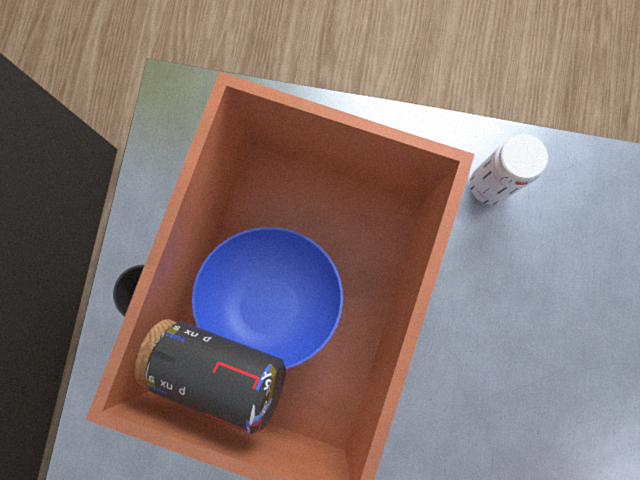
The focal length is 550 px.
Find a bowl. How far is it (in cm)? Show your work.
Pixel: (270, 293)
Edge pixels: (205, 260), (337, 321)
Apparent size = √((337 − 205)² + (321 − 260)²) = 145 px
True size ≈ 18.6 cm
Distance = focal length × true size / apparent size = 550 × 18.6 / 145 = 70.6 cm
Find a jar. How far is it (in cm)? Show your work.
Pixel: (211, 374)
Edge pixels: (140, 346), (278, 401)
Apparent size = √((278 − 140)² + (401 − 346)²) = 149 px
True size ≈ 16.1 cm
Distance = focal length × true size / apparent size = 550 × 16.1 / 149 = 59.4 cm
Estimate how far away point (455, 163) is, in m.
0.615
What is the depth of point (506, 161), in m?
0.679
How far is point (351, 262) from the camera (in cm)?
80.6
